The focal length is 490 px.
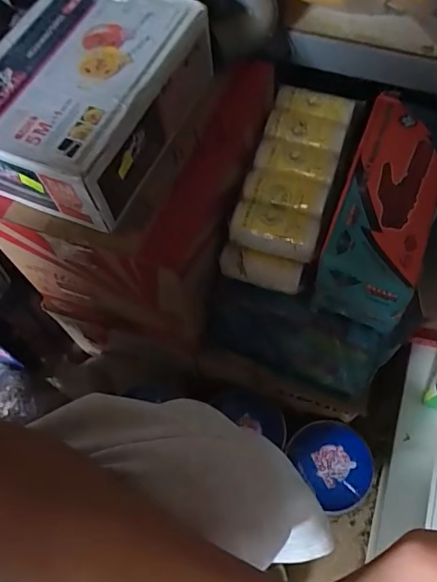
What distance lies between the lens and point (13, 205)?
19.06 inches

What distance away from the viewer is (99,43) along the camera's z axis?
0.47m

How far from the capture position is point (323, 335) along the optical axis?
0.53 metres

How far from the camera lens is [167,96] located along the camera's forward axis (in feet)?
1.49

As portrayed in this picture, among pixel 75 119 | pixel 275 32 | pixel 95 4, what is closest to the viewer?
pixel 75 119

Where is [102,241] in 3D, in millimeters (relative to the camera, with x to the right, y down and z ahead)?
(-103, -44, 457)

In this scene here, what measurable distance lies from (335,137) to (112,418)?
0.39 meters

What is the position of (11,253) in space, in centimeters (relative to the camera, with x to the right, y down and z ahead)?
(-21.7, -3.8, 54.3)

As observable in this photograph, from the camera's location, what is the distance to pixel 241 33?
0.54 metres

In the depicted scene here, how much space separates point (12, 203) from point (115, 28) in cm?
18.8

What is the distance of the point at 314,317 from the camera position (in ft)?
1.70

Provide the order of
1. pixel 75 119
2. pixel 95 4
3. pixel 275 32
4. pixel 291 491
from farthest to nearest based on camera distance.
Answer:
pixel 275 32
pixel 95 4
pixel 75 119
pixel 291 491

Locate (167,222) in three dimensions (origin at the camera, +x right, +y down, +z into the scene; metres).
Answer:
(-0.046, -0.062, 0.465)

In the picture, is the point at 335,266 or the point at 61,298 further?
the point at 61,298

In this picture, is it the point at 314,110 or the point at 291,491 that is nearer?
the point at 291,491

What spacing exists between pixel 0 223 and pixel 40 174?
10.2 centimetres

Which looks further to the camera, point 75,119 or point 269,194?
point 269,194

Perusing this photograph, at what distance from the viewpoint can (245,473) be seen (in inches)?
11.64

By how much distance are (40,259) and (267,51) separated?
0.34 m

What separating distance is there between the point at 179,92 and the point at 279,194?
13.9 cm

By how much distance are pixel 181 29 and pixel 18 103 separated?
0.16 m

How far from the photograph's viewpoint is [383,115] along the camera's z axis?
57.0 cm

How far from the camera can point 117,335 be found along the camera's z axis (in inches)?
26.63
